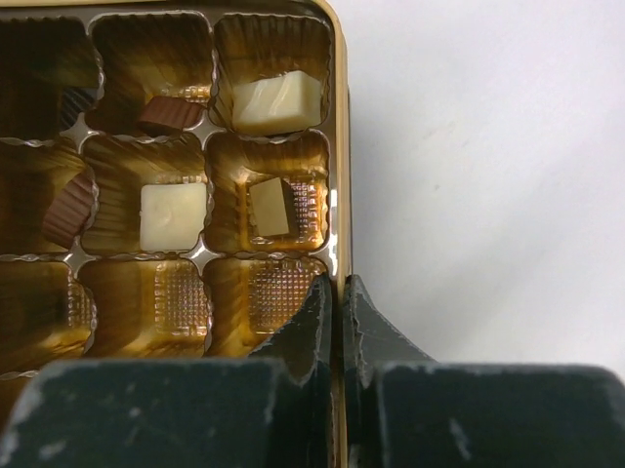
Which side of the small shiny dimpled tray at (39, 302) do I nudge, right or left, so it ends up farther from the middle of the image?
[a] right [b] left
a
To bring the small shiny dimpled tray at (39, 302) to the middle of the view, should the viewport pan left or right?
[a] left [b] right
a
